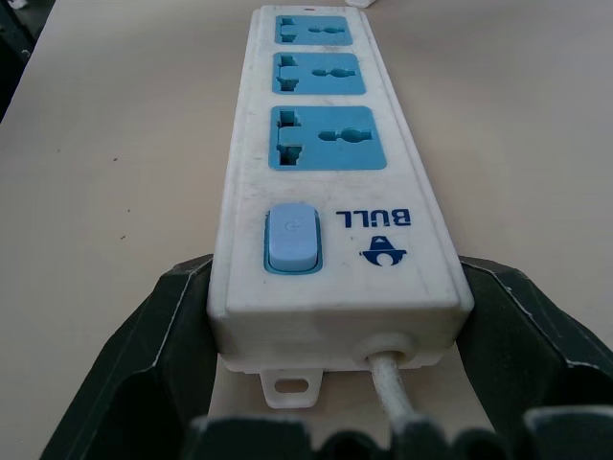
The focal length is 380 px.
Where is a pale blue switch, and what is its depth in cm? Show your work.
Pixel: (290, 239)
Endpoints: (268, 237), (317, 237)
Apparent size = 317 - 268 = 49 px
Physical size ~ 1.0 cm
Distance from the camera = focal length * physical size / apparent size = 380 * 1.0 / 49 = 7.8 cm
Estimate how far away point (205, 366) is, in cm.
7.5
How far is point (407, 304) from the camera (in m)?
0.074
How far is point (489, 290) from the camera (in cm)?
7.3
